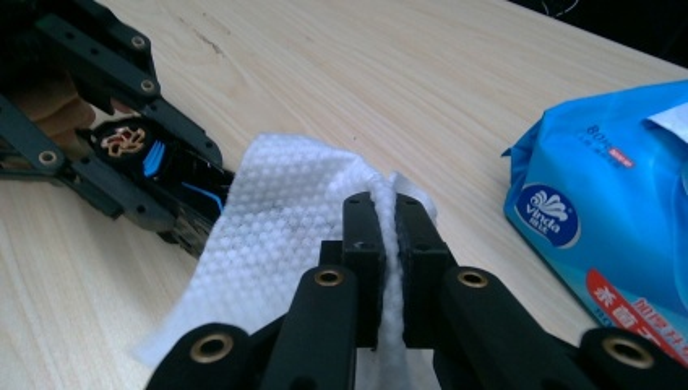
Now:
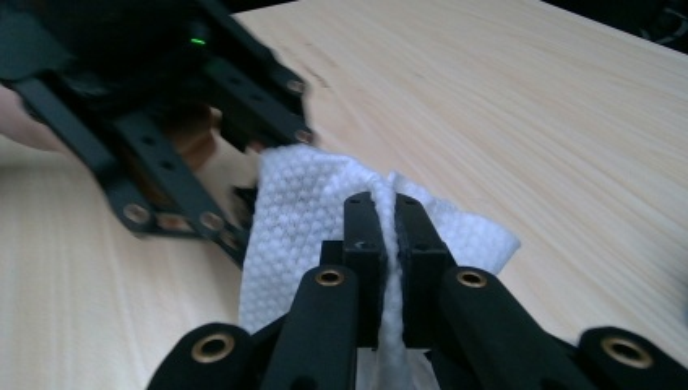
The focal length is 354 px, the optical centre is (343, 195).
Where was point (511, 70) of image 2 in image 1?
[393, 30]
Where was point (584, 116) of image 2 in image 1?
[450, 65]
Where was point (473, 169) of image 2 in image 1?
[349, 114]
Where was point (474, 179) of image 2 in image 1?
[349, 122]
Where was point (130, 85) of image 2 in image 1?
out of view
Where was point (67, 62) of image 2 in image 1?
out of view
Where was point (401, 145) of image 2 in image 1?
[287, 99]
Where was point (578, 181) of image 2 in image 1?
[437, 116]
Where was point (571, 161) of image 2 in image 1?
[434, 102]
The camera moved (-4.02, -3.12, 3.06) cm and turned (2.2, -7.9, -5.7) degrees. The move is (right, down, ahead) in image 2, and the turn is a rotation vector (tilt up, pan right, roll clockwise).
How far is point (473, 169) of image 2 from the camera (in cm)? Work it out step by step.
Match in image 1: (349, 114)
Lens distortion: small
With the camera's turn undone = (349, 114) rotated by (-2.2, 7.9, 5.7) degrees = (405, 131)
Shift in x = 405 − 473 = -68 px
Pixels from centre = 405 − 343 = 62 px
Depth = (focal length × move right − pixels from centre × move ahead) ÷ shift = (354 × (-4.02) − 62 × 3.06) ÷ (-68) = (-1423.08 − 189.72) ÷ (-68) = -1612.8 ÷ (-68) = 23.7 cm
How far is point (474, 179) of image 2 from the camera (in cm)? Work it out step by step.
Match in image 1: (349, 122)
Lens distortion: small
With the camera's turn undone = (349, 122) rotated by (-2.2, 7.9, 5.7) degrees = (405, 139)
Shift in x = 405 − 474 = -69 px
Pixels from centre = 405 − 343 = 62 px
Depth = (focal length × move right − pixels from centre × move ahead) ÷ shift = (354 × (-4.02) − 62 × 3.06) ÷ (-69) = (-1423.08 − 189.72) ÷ (-69) = -1612.8 ÷ (-69) = 23.4 cm
